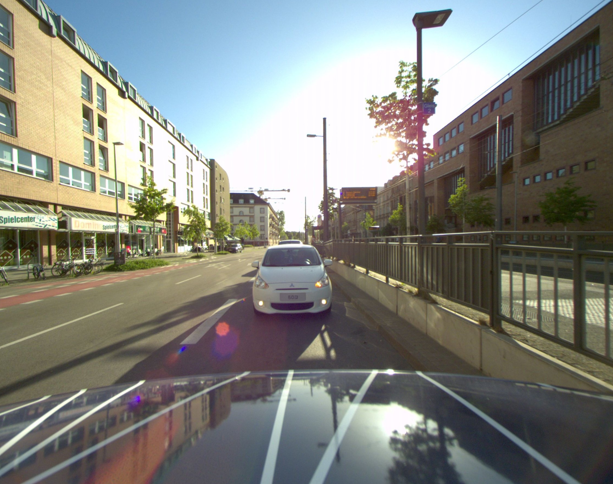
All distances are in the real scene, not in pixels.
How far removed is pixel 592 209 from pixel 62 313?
36952mm

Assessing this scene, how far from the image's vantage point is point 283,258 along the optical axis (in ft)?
23.4

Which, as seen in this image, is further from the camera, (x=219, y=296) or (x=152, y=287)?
(x=152, y=287)

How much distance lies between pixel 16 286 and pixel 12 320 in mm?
8134

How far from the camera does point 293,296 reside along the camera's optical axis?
478 cm

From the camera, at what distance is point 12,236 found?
15.2 meters

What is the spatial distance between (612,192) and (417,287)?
30.7m

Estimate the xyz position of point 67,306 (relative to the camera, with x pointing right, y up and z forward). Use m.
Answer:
(-7.10, -1.90, 6.89)

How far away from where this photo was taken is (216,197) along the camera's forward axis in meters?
53.6

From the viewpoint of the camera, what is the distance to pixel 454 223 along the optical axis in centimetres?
4820

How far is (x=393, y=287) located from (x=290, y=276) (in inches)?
82.8

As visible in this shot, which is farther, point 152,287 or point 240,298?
point 152,287

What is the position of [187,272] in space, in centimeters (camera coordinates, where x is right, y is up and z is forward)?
(-734, -189, 1475)

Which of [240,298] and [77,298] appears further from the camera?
[77,298]

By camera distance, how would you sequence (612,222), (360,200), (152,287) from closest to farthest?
(152,287) < (360,200) < (612,222)

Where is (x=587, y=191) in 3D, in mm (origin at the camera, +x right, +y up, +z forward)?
(25501, 4557, 24437)

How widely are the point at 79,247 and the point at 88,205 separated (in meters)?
3.67

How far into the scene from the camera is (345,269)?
8908 millimetres

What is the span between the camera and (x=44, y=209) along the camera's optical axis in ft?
54.4

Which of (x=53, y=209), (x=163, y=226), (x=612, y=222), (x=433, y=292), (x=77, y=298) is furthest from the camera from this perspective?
(x=163, y=226)

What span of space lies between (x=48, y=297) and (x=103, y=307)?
361 centimetres

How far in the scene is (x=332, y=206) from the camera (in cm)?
2021

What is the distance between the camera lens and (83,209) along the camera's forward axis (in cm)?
2040
